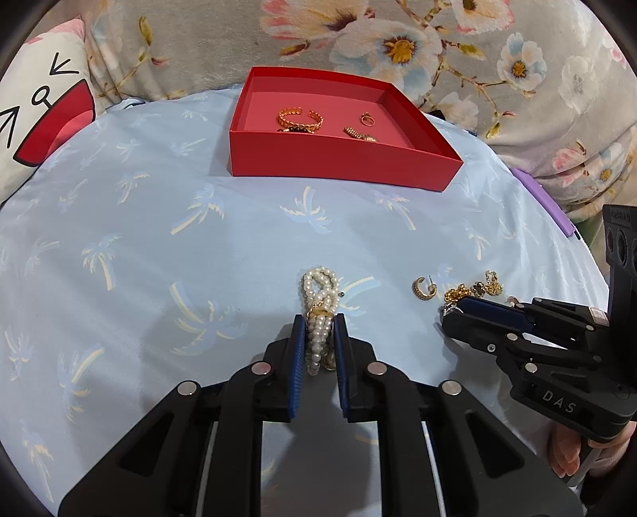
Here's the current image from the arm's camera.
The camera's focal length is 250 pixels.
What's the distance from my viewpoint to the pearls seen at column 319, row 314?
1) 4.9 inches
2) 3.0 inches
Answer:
1) 4.9 inches
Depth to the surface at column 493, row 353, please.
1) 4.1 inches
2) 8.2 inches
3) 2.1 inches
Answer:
1) 4.1 inches
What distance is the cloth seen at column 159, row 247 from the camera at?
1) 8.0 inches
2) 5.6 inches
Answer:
2) 5.6 inches
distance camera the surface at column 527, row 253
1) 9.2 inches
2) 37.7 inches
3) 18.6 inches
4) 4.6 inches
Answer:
1) 9.2 inches
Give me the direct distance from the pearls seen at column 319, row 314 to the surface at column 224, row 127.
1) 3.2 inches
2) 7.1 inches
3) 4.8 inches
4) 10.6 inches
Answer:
4) 10.6 inches
